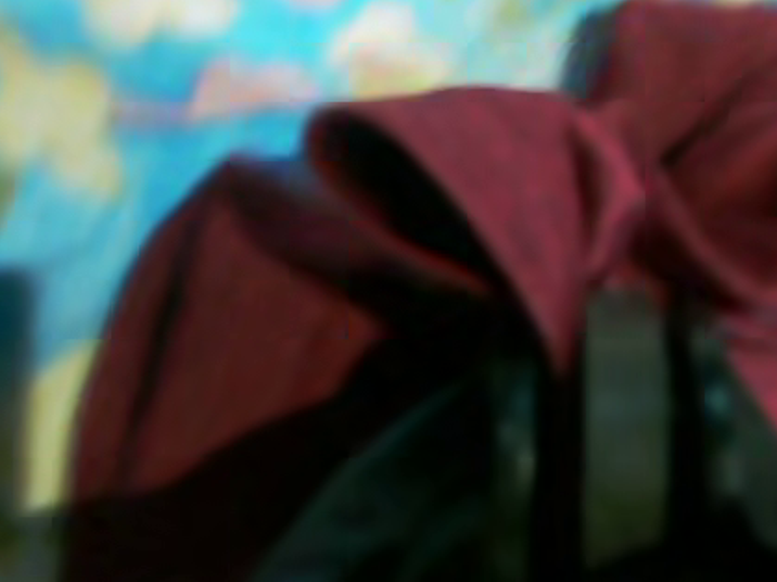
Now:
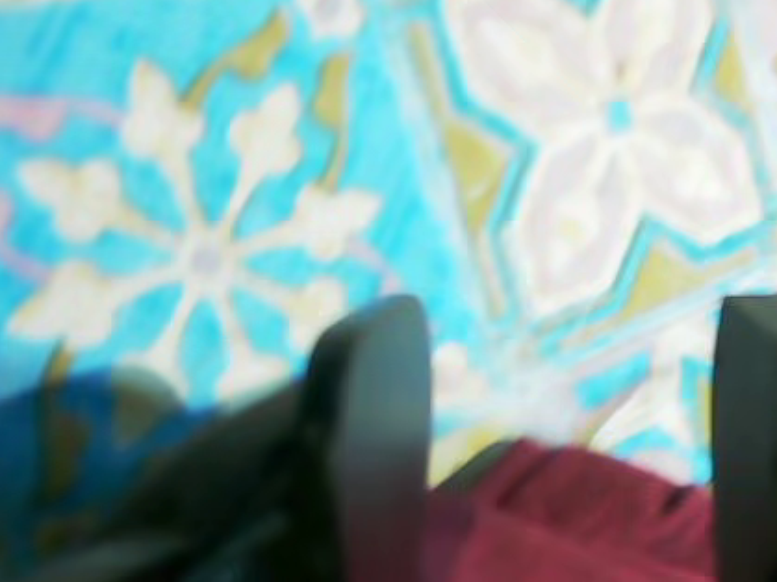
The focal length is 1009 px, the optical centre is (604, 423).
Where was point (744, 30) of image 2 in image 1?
out of view
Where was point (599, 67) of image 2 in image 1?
out of view
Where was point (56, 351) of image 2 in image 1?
out of view
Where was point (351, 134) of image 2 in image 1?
out of view
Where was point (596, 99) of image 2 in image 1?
out of view
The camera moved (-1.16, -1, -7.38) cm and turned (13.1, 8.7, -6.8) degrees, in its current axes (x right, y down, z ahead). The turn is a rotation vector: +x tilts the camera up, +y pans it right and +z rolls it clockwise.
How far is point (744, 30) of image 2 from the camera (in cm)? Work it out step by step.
In image 1: out of view, so can't triangulate
Depth by eye ≈ 23.1 cm
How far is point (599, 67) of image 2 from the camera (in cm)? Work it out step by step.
In image 1: out of view, so can't triangulate
Depth by eye ≈ 21.2 cm
